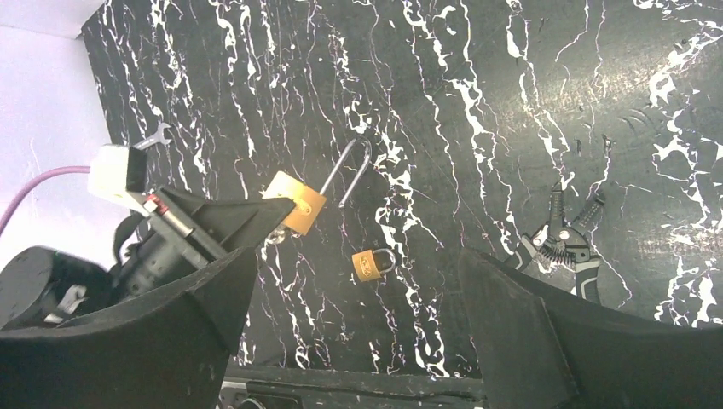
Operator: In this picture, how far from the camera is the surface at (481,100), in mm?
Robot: It's roughly 371 mm from the lens.
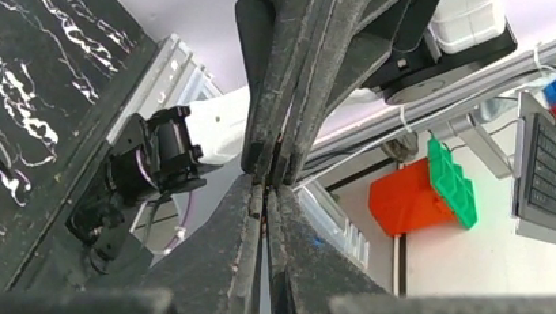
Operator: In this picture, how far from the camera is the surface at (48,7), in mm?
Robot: It's roughly 717 mm from the lens.
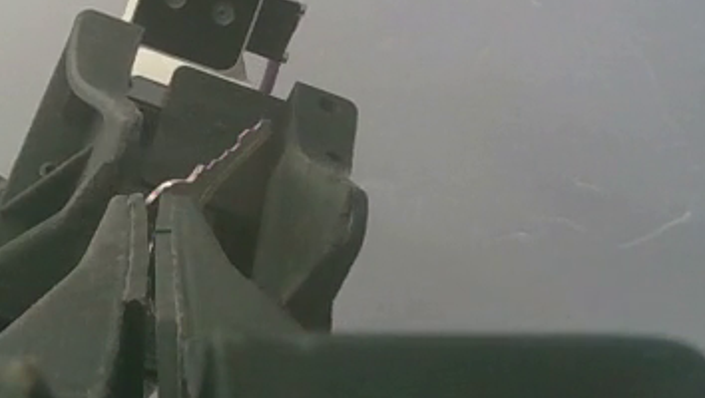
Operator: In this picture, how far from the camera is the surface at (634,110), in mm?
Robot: It's roughly 695 mm from the lens.
